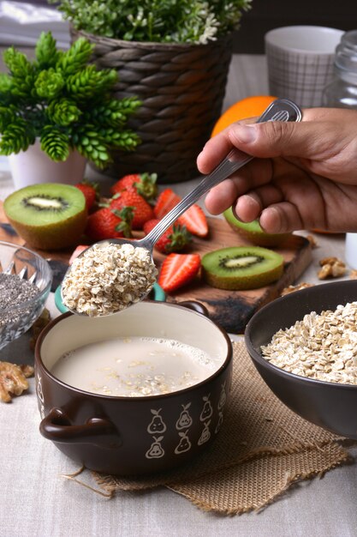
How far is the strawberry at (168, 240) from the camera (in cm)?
94.7
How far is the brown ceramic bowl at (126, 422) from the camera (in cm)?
68.8
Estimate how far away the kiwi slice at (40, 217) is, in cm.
95.0
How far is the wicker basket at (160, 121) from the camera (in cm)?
105.1
